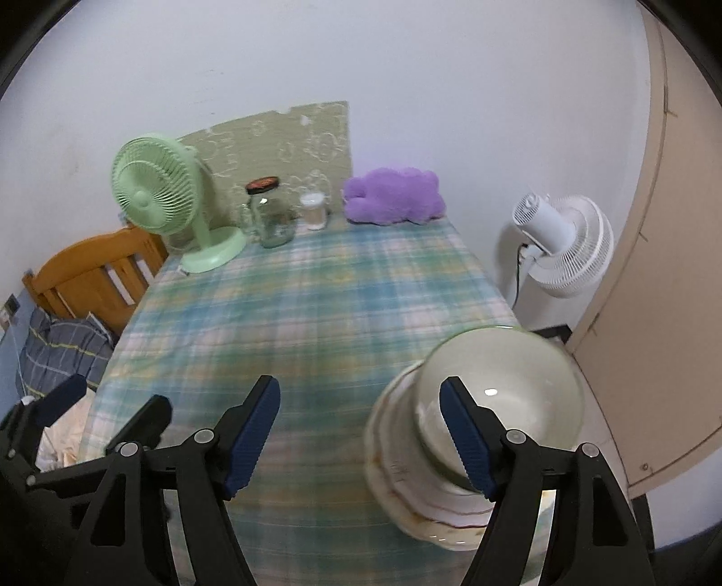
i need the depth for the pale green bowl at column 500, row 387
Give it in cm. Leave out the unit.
20
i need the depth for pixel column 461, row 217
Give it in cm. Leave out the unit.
70
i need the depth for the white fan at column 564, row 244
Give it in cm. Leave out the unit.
53
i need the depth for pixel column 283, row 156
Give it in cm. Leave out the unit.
55
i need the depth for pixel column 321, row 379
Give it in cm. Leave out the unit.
33
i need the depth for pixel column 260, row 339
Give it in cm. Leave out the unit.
38
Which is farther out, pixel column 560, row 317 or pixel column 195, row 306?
pixel column 560, row 317
